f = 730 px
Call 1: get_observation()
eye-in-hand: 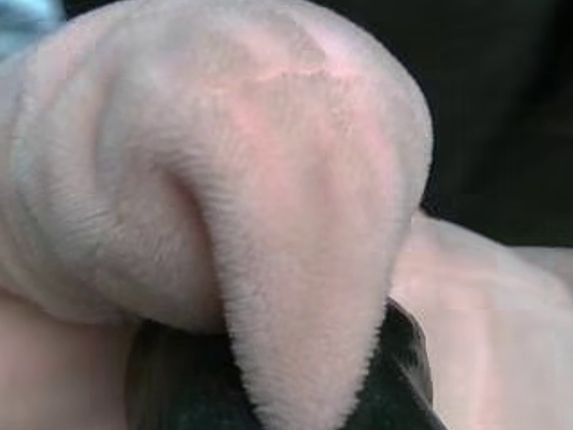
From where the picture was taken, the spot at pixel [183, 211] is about 6 cm away.
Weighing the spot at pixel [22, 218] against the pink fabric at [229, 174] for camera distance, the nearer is the pink fabric at [229, 174].
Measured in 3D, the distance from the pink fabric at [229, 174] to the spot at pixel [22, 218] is 3 cm.
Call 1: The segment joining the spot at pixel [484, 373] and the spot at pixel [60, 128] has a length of 7 cm.
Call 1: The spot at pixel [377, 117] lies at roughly 7 cm from the camera.
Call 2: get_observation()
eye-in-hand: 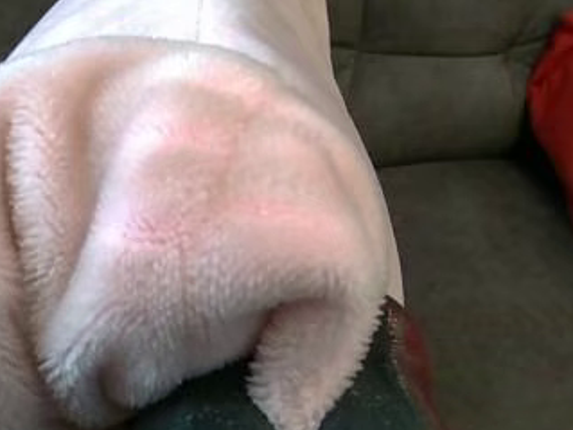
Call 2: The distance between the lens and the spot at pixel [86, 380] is 6 cm.
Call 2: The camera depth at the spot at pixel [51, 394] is 6 cm.
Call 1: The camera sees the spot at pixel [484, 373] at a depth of 11 cm.
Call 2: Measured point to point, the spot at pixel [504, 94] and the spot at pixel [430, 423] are 86 cm apart.
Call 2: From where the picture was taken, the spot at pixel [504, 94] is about 88 cm away.
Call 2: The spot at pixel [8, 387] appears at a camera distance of 6 cm.
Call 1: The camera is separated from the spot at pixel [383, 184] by 7 cm.
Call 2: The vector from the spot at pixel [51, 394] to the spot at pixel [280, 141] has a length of 3 cm.
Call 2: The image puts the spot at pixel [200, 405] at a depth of 6 cm.
